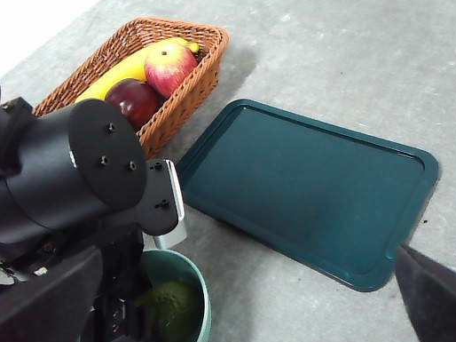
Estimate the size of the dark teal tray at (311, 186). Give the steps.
Physical size ≈ 26.7 cm
Edge pixels: (206, 128), (413, 232)
Size in the image = √((413 - 206)² + (232 - 128)²) = 232 px
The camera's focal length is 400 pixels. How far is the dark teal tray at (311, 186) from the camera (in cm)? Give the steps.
Distance from the camera = focal length × physical size / size in the image = 400 × 26.7 / 232 = 46.0 cm
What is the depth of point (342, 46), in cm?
55.3
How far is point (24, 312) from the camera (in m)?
0.087
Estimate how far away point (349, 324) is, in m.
0.334
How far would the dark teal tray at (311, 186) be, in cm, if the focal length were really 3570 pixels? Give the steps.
Distance from the camera = focal length × physical size / size in the image = 3570 × 26.7 / 232 = 410.9 cm
